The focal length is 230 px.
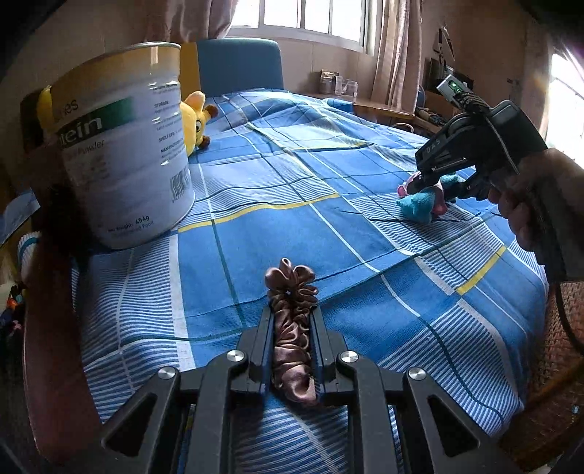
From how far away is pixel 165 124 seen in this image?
0.439 feet

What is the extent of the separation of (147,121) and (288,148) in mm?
248

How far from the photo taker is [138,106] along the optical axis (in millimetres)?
103

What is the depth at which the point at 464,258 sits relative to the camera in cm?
16.3

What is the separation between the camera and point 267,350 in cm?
8.3

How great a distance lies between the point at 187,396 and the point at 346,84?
5.228 ft

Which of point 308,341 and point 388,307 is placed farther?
point 388,307

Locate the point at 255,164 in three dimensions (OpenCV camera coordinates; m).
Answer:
(-0.046, -0.121, 0.283)

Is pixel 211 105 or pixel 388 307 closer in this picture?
pixel 388 307

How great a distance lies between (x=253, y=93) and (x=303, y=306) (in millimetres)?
687

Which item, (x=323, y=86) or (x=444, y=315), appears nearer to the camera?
(x=444, y=315)

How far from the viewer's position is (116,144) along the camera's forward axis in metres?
0.11

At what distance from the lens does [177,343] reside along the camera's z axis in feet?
0.33

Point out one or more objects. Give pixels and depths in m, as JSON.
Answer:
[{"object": "slippery satin scrunchie", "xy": [292, 320], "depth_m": 0.113}]

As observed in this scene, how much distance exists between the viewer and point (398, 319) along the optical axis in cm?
12.0

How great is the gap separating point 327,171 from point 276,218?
12.7cm

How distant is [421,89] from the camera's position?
129.1 centimetres

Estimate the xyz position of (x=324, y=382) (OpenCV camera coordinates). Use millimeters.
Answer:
(12, 44, 68)
